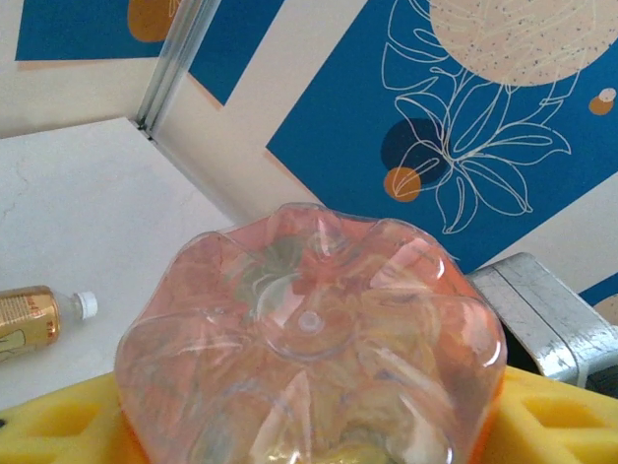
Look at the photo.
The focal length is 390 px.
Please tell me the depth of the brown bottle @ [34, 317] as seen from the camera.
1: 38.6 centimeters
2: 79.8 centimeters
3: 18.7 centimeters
1
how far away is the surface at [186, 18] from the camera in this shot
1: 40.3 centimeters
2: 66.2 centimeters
2
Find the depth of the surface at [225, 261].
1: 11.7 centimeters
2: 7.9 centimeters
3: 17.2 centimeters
2
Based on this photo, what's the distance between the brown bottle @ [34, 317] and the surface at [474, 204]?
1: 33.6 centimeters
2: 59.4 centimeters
2
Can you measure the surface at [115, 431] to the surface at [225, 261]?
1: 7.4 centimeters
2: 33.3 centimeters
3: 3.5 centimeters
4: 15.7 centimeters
3
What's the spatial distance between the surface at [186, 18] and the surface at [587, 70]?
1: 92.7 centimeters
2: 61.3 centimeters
2
